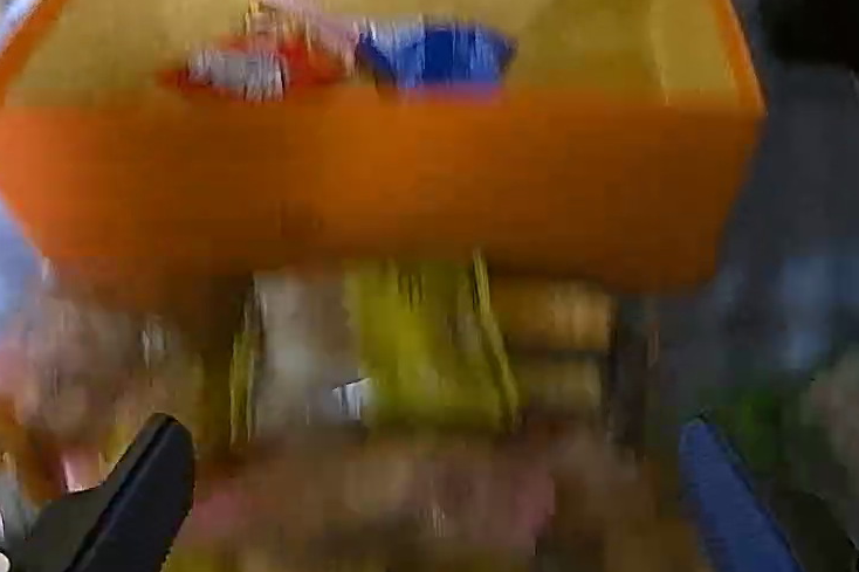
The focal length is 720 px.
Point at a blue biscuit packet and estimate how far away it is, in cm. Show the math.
Position in the image: (425, 53)
Edges: (356, 54), (512, 54)
Apparent size = 512 − 356 = 156 px
True size ≈ 8.6 cm
Distance = focal length × true size / apparent size = 720 × 8.6 / 156 = 39.7 cm
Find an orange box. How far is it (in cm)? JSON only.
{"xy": [607, 158], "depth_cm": 24.7}
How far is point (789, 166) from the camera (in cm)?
35.6
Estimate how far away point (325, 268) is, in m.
0.314
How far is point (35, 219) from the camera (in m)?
0.311
